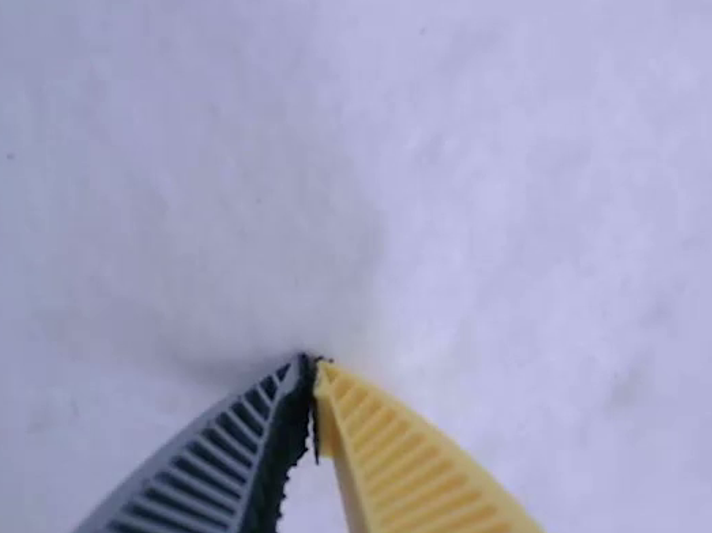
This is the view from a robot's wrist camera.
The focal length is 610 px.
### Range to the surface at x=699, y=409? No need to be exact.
~13 centimetres

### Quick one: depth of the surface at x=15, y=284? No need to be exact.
~12 centimetres

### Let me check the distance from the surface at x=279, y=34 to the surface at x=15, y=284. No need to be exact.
~7 centimetres

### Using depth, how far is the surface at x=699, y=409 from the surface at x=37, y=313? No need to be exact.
~13 centimetres

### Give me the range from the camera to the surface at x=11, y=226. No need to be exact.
~11 centimetres

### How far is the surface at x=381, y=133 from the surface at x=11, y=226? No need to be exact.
~7 centimetres

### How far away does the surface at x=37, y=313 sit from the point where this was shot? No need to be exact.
~12 centimetres

